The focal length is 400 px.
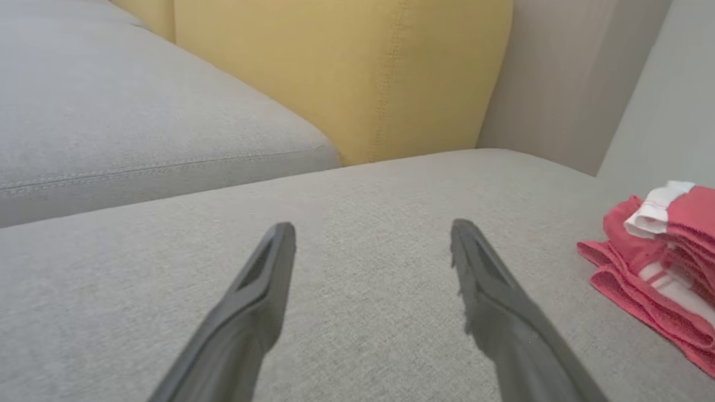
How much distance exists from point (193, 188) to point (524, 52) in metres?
0.64

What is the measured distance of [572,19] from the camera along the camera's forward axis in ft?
2.19

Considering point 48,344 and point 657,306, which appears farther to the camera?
point 657,306

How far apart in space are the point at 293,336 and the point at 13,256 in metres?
0.18

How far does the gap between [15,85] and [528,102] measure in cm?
82.6

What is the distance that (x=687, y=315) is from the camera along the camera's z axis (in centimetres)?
25.1

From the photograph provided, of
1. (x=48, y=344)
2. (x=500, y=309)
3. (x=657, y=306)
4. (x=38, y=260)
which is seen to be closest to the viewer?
(x=500, y=309)

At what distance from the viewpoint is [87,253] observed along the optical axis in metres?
0.25

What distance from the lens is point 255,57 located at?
2.999 ft

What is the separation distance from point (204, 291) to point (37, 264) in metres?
0.10

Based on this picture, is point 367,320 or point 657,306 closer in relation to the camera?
point 367,320

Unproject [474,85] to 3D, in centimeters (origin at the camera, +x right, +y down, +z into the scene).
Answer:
(22.0, -21.7, 73.0)

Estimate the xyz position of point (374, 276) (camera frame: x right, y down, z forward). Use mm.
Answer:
(11, 49, 257)

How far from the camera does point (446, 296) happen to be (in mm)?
249

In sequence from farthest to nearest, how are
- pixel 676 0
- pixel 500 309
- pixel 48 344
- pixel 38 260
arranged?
1. pixel 676 0
2. pixel 38 260
3. pixel 48 344
4. pixel 500 309

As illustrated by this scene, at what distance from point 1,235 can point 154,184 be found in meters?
0.21

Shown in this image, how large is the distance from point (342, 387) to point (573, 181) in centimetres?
47.8

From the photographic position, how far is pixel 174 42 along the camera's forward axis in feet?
4.65

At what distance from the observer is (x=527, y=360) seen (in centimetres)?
6.5

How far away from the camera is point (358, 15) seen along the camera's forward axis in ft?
2.05

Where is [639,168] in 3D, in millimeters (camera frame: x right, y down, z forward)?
(629, -72, 851)

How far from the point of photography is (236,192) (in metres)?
0.35

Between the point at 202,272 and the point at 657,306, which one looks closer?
the point at 202,272
